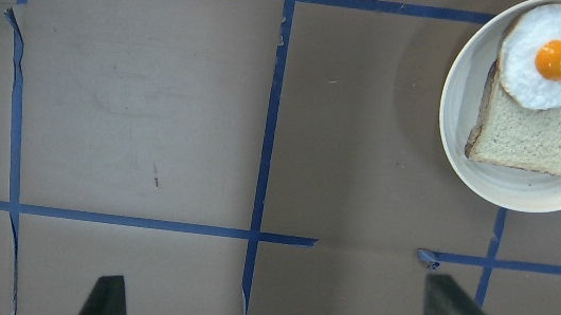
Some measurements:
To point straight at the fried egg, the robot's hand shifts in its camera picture up.
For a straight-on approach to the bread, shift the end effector 240 millimeters to the right and 3 millimeters up.
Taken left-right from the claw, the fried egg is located 243 millimeters to the right.
